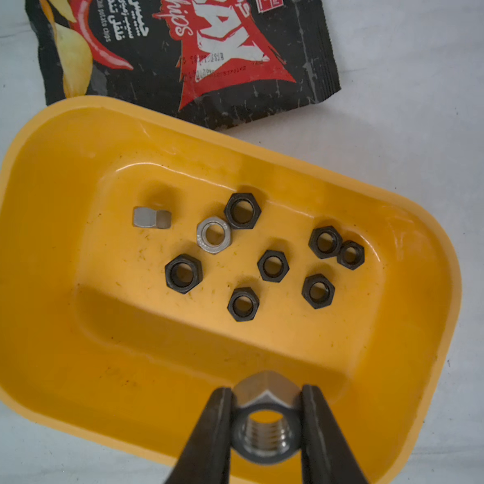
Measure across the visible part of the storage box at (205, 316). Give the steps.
Physical span ≈ 16.4 cm
Opposite edges: (159, 462), (260, 147)
Span in pixels = √((260 - 159)² + (462 - 147)²) = 331 px
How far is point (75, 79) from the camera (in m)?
0.189
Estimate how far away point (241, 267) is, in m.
0.204
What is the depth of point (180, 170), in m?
0.199
